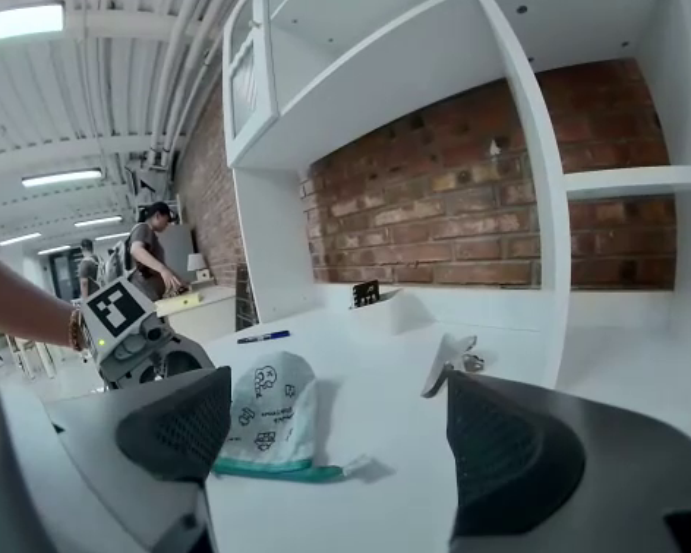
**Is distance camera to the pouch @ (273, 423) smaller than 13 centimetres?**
No

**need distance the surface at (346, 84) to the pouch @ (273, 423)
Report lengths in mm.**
551 millimetres

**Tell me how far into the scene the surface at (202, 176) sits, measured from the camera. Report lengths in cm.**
181.6 centimetres

